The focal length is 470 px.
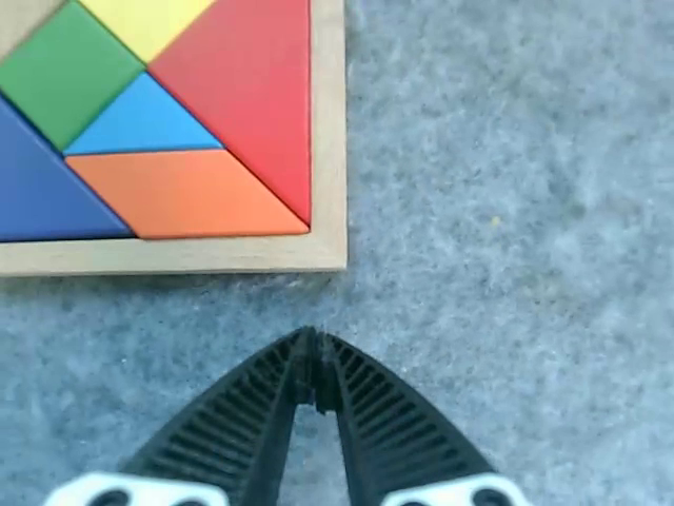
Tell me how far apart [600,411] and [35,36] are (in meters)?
0.197

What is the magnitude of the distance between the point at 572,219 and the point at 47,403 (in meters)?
0.159

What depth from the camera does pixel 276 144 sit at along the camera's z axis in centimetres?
13.4

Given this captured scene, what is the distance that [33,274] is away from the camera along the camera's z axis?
0.137 metres

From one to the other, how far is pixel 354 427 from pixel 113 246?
0.087 metres

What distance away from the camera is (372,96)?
0.144m

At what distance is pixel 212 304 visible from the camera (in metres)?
0.138

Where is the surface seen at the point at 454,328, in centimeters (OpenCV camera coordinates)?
(3.0, 2.1, 13.3)

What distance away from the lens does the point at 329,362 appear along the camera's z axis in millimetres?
112

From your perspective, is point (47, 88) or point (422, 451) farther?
point (47, 88)

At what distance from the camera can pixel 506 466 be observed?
0.128 m

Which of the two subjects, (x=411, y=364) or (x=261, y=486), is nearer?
(x=261, y=486)

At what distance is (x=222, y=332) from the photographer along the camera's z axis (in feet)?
0.448

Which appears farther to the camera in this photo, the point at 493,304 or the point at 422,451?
the point at 493,304

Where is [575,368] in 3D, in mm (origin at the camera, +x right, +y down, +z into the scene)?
(62, 31, 130)

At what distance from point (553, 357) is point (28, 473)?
15.1 cm

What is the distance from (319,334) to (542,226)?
70 millimetres

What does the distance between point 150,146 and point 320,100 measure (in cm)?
5.0

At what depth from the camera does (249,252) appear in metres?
0.131

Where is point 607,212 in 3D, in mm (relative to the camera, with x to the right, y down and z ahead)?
(73, -12, 135)

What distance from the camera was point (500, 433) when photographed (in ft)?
0.423
